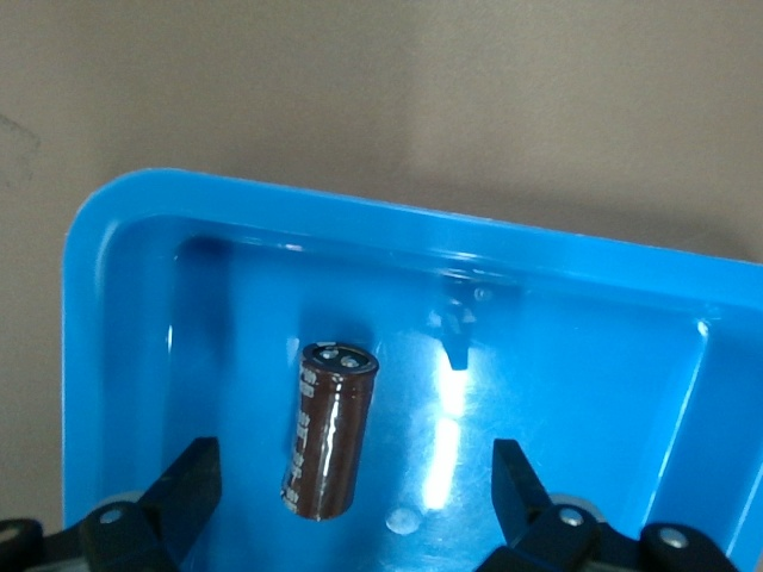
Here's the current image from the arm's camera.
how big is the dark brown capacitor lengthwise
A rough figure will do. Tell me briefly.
About 0.07 m, I think.

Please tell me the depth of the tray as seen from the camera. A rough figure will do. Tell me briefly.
I'd estimate 0.15 m.

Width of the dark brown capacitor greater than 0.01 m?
yes

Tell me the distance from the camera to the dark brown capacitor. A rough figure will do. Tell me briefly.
0.17 m or so.

